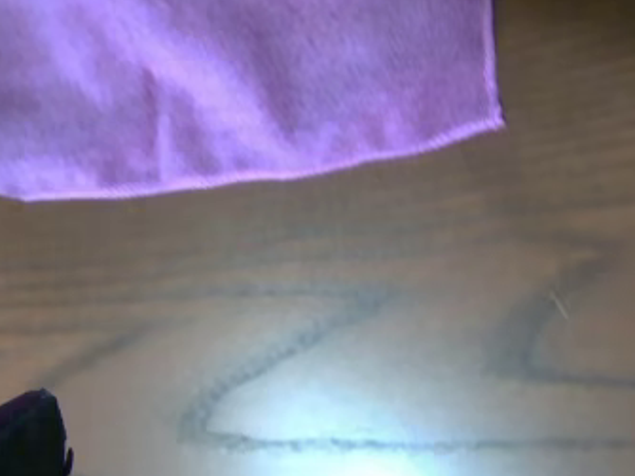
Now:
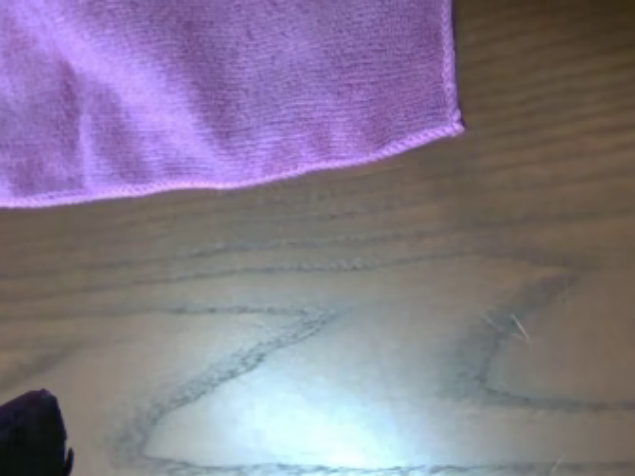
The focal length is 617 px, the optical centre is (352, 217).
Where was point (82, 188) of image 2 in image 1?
[158, 181]
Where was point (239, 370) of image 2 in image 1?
[297, 349]
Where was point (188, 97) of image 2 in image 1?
[257, 96]
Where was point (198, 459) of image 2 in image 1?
[257, 434]
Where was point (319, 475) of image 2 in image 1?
[369, 449]
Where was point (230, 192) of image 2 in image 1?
[292, 181]
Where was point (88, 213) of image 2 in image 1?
[162, 204]
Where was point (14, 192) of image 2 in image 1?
[99, 184]
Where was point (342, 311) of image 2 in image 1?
[392, 293]
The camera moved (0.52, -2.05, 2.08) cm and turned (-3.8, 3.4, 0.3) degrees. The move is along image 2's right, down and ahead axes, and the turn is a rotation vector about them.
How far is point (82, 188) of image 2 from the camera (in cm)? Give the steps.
Match in image 1: (158, 181)
Lens distortion: small
Corrected for the turn = (158, 181) rotated by (3.8, -3.4, -0.3) degrees = (115, 140)
Parallax in y = 140 - 188 = -48 px
Pixels from centre = 140 - 217 = -77 px
Depth = (focal length * move down - pixels from centre * move ahead) / parallax = (617 * (-2.05) - (-77) * 2.08) / (-48) = (-1264.85 - (-160.16)) / (-48) = -1104.69 / (-48) = 23.0 cm
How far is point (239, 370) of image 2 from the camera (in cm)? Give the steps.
Match in image 1: (297, 349)
Lens distortion: small
Corrected for the turn = (297, 349) rotated by (3.8, -3.4, -0.3) degrees = (261, 308)
Parallax in y = 308 - 370 = -62 px
Pixels from centre = 308 - 217 = 91 px
Depth = (focal length * move down - pixels from centre * move ahead) / parallax = (617 * (-2.05) - 91 * 2.08) / (-62) = (-1264.85 - 189.28) / (-62) = -1454.13 / (-62) = 23.5 cm
